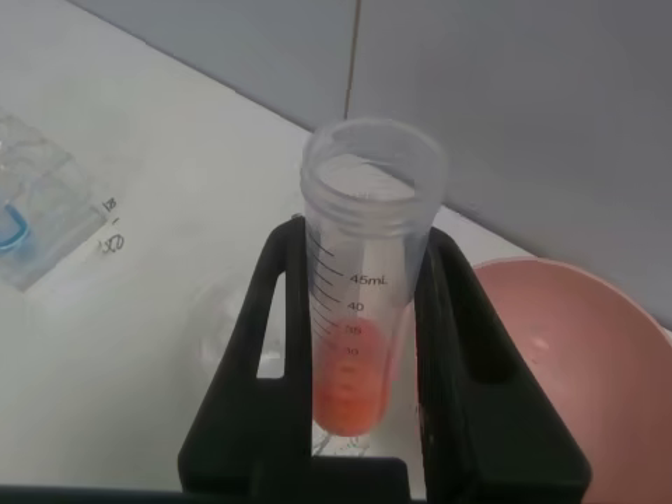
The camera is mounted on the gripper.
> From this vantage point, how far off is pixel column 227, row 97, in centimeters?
Approximately 44.2 cm.
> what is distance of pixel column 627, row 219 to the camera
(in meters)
Estimated at 0.301 m.
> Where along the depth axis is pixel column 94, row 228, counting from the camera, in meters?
It's about 0.348 m away.
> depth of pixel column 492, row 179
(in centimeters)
34.3 cm, roughly.
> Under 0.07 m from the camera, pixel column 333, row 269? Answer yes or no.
no
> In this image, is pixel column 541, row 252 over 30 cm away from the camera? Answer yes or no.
yes
